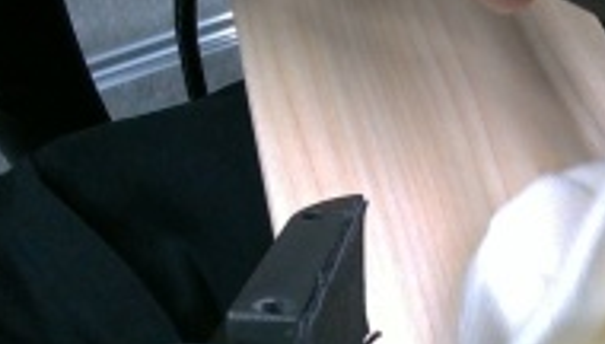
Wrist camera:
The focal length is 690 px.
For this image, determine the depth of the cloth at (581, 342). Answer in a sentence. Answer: The distance between the lens and the cloth at (581, 342) is 11.8 centimeters.
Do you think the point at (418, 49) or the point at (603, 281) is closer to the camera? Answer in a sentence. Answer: Of the two, the point at (418, 49) and the point at (603, 281), the one nearest the camera is the point at (603, 281).
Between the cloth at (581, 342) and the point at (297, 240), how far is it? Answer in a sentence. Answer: The direct distance between the point at (297, 240) and the cloth at (581, 342) works out to 6.6 centimeters.
